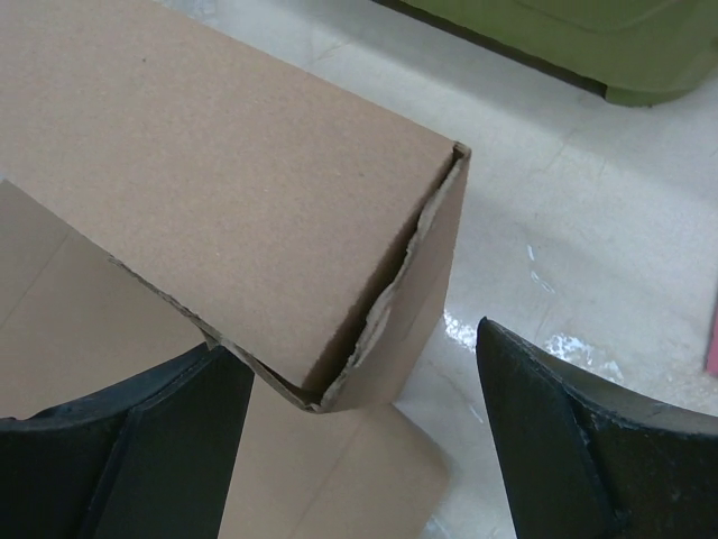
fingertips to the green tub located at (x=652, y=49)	8.0 inches
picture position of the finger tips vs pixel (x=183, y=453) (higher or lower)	Higher
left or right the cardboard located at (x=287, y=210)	Left
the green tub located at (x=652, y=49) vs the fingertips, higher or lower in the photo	Higher
